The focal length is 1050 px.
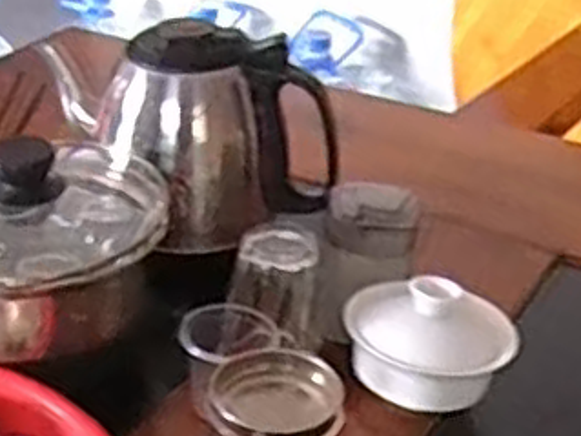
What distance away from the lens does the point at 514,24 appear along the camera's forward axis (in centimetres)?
181.7

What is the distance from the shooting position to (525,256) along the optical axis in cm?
76.1

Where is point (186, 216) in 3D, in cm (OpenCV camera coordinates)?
(-7.1, -0.1, 72.0)

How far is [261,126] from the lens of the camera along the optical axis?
72.3cm

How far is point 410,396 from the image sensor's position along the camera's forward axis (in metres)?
0.582

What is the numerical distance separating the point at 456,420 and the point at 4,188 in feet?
0.899

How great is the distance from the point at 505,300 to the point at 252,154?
0.610ft

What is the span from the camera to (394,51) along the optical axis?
2102 mm

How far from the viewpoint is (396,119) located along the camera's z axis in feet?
3.040

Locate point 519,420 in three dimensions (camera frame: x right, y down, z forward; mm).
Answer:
(117, 109, 607)

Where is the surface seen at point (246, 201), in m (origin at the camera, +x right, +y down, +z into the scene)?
(-0.032, -0.011, 0.732)

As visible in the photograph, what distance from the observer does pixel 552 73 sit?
152.1 cm

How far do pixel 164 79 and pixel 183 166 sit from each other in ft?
0.199

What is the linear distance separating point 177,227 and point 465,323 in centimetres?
21.7

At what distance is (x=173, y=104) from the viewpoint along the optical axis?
696mm

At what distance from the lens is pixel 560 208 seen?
0.926 metres
